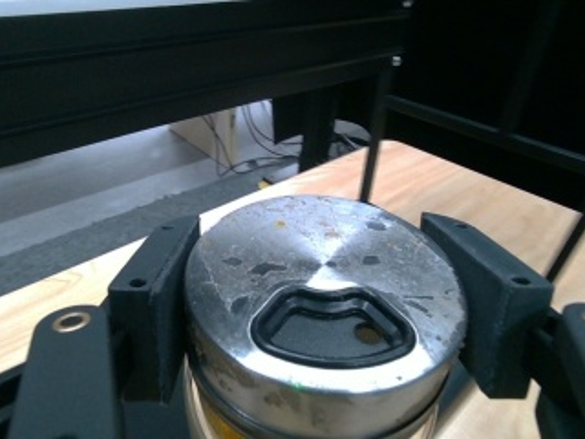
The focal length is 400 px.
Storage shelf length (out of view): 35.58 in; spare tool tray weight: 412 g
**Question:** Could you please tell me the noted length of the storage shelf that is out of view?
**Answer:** The storage shelf is noted as 35.58 in long.

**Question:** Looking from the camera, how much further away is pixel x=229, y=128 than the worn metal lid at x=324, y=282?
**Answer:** The depth of pixel x=229, y=128 exceeds that of the worn metal lid at x=324, y=282 by 174 cm.

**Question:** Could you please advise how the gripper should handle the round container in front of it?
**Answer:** Hold it steadily by opposite sides and keep it upright so that nothing spills from the opening in its top.

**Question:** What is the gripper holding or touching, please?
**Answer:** A round container with a metal lid.

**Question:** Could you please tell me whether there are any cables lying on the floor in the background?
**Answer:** Yes, there are.

